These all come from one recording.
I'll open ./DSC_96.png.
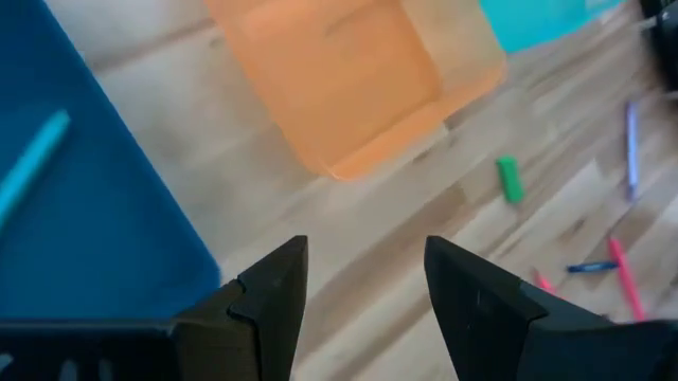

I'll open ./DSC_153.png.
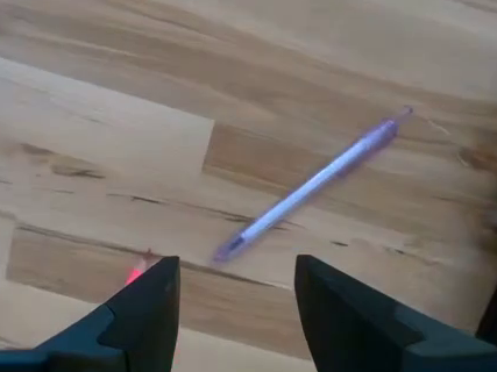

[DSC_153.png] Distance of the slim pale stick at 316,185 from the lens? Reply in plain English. Judging by eye, the slim pale stick at 316,185 is 22.9 cm from the camera.
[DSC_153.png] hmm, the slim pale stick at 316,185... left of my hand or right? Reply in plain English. To bring the tool in line with the slim pale stick at 316,185, nudge it right.
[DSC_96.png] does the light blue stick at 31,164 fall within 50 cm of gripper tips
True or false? true
